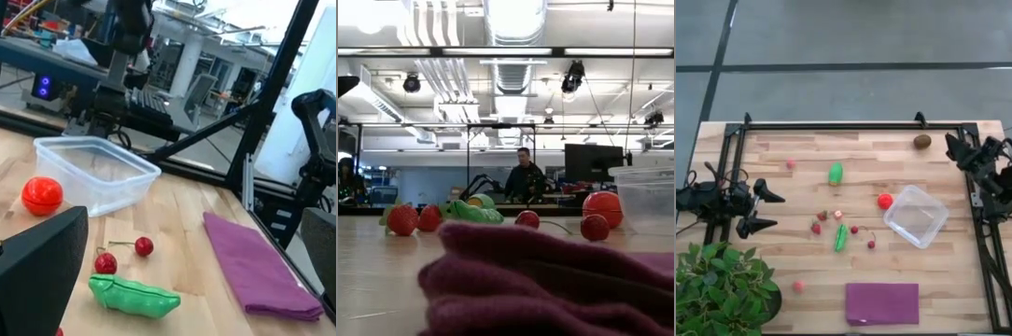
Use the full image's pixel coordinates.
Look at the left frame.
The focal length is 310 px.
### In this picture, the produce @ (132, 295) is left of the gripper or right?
Left.

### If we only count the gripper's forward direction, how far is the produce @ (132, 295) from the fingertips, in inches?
6.1 inches.

